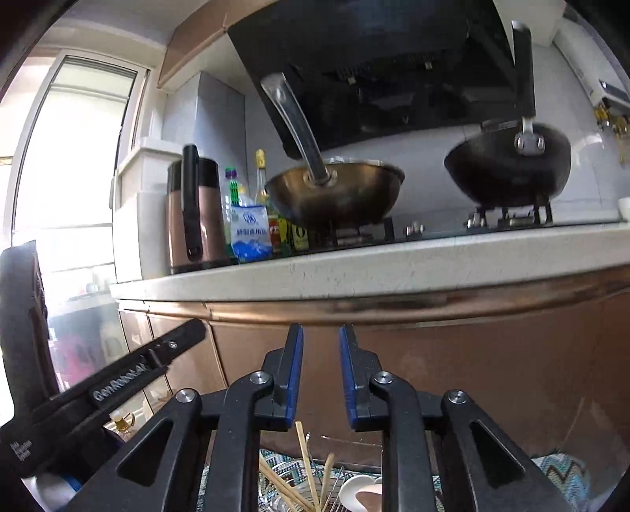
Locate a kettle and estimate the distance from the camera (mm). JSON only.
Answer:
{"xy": [193, 220], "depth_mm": 417}

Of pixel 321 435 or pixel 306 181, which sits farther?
pixel 306 181

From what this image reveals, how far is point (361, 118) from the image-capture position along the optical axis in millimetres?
688

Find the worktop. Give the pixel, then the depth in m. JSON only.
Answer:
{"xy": [393, 263], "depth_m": 0.225}

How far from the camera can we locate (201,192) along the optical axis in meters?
0.45

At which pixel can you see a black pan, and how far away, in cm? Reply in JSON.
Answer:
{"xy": [508, 165], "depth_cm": 29.8}

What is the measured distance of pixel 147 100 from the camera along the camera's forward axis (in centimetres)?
71.9

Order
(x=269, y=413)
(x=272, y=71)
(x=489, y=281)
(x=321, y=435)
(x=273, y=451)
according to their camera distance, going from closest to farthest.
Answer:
(x=269, y=413)
(x=489, y=281)
(x=321, y=435)
(x=273, y=451)
(x=272, y=71)

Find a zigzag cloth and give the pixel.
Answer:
[558, 472]

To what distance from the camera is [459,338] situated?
0.21 m

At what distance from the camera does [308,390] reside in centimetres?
29.5

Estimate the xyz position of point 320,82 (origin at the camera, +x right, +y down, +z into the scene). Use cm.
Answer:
(-0.2, -59.3, 61.0)

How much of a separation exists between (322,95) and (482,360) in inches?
32.23

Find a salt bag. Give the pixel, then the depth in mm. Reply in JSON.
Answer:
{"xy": [249, 231], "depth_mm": 599}

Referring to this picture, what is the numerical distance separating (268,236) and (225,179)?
0.21m

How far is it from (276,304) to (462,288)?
0.21 m

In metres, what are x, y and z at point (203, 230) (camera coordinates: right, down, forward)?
(-0.238, -0.077, 0.449)

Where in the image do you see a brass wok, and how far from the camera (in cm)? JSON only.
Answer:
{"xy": [334, 197], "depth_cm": 45.4}

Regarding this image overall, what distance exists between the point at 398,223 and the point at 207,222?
1.906ft

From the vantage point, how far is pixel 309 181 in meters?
0.42

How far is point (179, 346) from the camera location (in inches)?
5.38

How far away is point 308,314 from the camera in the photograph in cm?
27.6

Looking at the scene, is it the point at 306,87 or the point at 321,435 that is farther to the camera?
the point at 306,87
